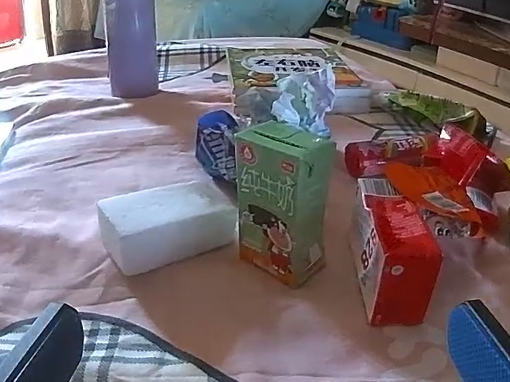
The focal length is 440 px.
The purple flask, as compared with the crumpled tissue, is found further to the left in the image.
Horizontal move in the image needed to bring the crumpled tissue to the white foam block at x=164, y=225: left.
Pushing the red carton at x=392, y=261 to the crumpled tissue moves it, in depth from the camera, farther
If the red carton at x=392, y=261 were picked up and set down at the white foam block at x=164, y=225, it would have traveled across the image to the left.
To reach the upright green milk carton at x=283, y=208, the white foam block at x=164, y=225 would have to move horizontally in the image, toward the right.
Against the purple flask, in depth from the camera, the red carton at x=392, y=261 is closer.
